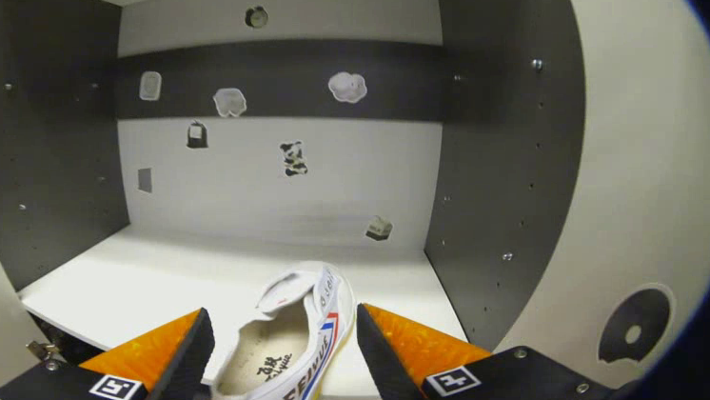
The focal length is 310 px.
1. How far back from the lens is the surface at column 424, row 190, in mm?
430 millimeters
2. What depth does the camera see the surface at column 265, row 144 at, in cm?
39.3 centimeters
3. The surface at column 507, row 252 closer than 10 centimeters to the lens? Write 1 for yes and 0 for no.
0
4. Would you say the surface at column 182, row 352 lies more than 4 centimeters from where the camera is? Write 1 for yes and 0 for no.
1
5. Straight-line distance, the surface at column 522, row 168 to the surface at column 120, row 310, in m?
0.408 meters
